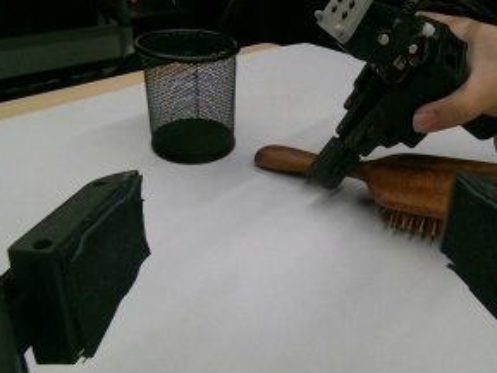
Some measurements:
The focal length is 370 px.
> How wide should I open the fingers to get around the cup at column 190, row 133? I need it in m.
0.08 m
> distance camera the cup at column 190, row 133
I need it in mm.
327 mm
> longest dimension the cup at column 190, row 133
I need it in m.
0.12 m
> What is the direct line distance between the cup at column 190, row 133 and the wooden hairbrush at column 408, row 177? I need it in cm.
19 cm
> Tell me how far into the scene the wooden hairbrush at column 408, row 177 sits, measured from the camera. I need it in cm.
28 cm
